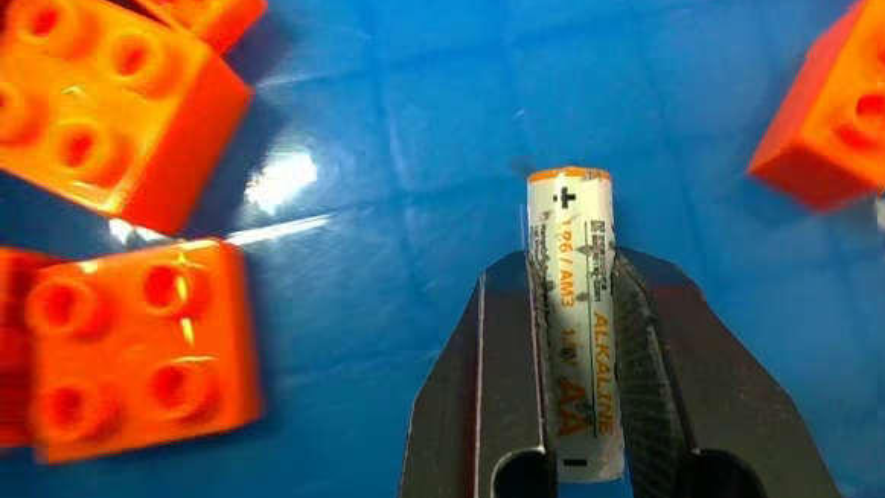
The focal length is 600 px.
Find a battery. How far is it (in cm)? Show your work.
Position in the image: (570, 198)
Edge pixels: (568, 167), (581, 481)
Size in pixels = √((581 − 568)² + (481 − 167)²) = 314 px
Physical size ≈ 4.9 cm
Distance from the camera = focal length × physical size ÷ size in pixels = 600 × 4.9 ÷ 314 = 9.4 cm
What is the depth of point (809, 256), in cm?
11.6
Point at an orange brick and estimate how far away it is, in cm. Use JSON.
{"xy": [844, 125], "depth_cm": 9.9}
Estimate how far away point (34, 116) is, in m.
0.098
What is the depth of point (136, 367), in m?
0.098
